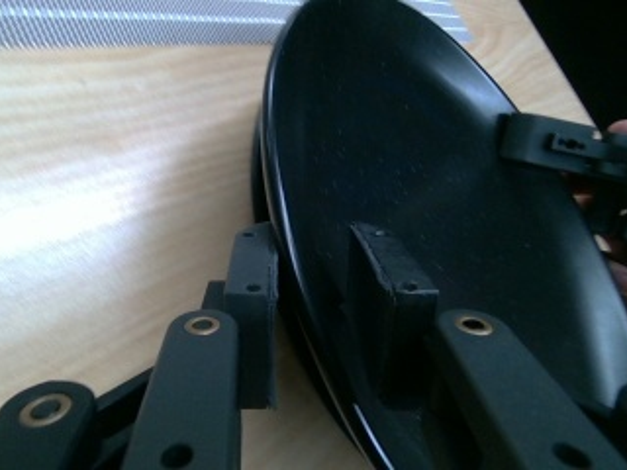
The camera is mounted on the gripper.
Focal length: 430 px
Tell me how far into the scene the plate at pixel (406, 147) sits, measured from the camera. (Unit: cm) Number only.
18.8
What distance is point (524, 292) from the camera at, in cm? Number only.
20.0
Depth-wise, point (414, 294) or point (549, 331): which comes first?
point (414, 294)
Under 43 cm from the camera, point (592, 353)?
Yes
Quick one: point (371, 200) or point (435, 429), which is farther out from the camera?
point (371, 200)
